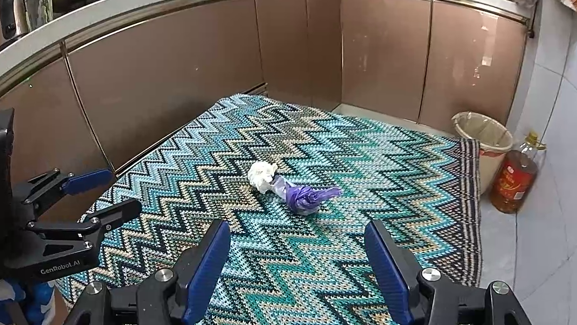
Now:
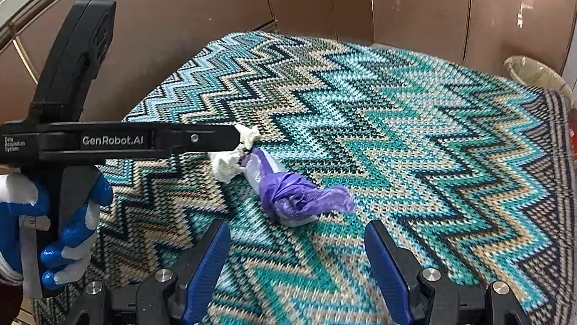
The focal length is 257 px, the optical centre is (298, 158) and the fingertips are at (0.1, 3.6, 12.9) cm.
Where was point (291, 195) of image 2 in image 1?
[307, 195]
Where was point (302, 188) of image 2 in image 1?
[312, 192]
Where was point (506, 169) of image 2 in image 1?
[422, 208]
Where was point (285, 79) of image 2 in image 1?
[287, 135]
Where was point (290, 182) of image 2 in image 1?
[305, 190]
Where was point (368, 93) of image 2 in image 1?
[342, 146]
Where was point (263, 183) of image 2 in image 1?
[289, 192]
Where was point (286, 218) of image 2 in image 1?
[303, 208]
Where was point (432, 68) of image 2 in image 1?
[382, 131]
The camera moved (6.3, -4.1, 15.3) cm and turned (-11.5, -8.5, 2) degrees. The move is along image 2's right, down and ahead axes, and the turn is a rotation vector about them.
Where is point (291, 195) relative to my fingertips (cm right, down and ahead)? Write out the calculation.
Match in image 1: (307, 195)
Lens distortion: small
Corrected for the turn = (307, 195) rotated by (11.5, 8.5, -2) degrees = (346, 142)
Shift in x = 346 - 291 = 55 px
Pixels from centre = 346 - 298 = 48 px
Depth = (focal length * move right - pixels from centre * move ahead) / shift = (257 * 6.3 - 48 * 15.3) / 55 = (1619.1 - 734.4) / 55 = 884.7 / 55 = 16.1 cm
Right of the camera = (x - centre x) * depth / focal length = (291 - 298) * 16.1 / 257 = -0.4 cm
Down from the camera = (y - centre y) * depth / focal length = (195 - 158) * 16.1 / 257 = 2.3 cm
From the fingertips = (right, down, depth) - fingertips = (-0.4, 2.3, 16.1) - (0.1, 3.6, 12.9) = (-0.5, -1.3, 3.2) cm
Is that point where the fingertips would close? no
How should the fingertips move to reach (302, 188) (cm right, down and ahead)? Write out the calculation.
Match in image 1: (312, 192)
Lens distortion: small
Corrected for the turn = (312, 192) rotated by (11.5, 8.5, -2) degrees = (351, 139)
Shift in x = 351 - 302 = 49 px
Pixels from centre = 351 - 298 = 53 px
Depth = (focal length * move right - pixels from centre * move ahead) / shift = (257 * 6.3 - 53 * 15.3) / 49 = (1619.1 - 810.9) / 49 = 808.2 / 49 = 16.5 cm
Right of the camera = (x - centre x) * depth / focal length = (302 - 298) * 16.5 / 257 = 0.3 cm
Down from the camera = (y - centre y) * depth / focal length = (188 - 158) * 16.5 / 257 = 1.9 cm
From the fingertips = (right, down, depth) - fingertips = (0.3, 1.9, 16.5) - (0.1, 3.6, 12.9) = (0.2, -1.7, 3.6) cm
Is that point where the fingertips would close? no
